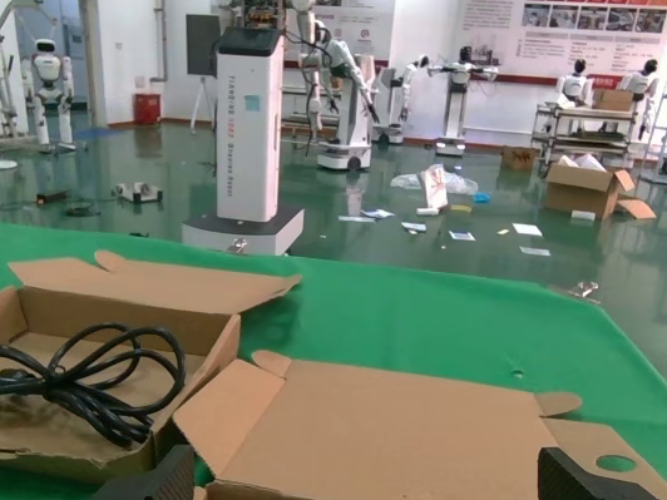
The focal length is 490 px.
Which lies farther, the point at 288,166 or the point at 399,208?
the point at 288,166

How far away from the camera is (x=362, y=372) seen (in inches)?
19.38

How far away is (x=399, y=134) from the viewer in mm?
6623

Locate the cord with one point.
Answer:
(55, 377)

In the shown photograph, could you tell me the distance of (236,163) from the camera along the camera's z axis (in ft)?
8.474

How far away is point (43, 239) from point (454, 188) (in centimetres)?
446.1

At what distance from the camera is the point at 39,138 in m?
5.550

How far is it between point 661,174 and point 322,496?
673.6 centimetres

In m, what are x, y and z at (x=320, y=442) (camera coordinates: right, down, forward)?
(-0.010, 0.139, 0.351)

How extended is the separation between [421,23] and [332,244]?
434.8 cm

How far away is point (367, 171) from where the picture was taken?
5.804 metres

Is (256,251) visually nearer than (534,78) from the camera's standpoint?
Yes

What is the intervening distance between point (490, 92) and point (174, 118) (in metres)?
4.550

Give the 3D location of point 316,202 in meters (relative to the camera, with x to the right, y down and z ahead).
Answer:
(-0.149, -0.414, 4.300)

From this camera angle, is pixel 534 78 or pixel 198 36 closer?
pixel 534 78

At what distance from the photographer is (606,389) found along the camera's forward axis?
502 mm

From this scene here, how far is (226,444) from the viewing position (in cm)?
32.4

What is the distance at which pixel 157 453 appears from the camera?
0.327 m
